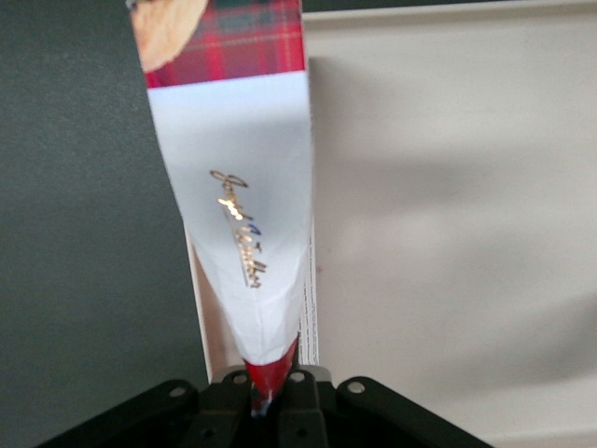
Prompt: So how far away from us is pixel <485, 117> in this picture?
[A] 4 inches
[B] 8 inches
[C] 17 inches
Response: [B]

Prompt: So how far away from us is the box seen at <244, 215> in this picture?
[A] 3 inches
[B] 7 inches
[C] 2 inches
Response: [A]

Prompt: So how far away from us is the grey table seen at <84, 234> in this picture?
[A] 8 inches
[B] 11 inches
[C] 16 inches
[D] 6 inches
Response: [A]

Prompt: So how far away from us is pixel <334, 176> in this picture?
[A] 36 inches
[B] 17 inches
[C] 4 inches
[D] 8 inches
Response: [D]

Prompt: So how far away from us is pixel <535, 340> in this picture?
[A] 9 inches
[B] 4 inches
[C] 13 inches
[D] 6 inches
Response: [A]

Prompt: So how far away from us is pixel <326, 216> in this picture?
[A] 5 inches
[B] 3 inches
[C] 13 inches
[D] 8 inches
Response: [D]

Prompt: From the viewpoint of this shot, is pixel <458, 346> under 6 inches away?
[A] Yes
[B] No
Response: [B]

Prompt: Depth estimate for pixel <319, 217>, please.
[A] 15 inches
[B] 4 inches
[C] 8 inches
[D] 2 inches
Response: [C]

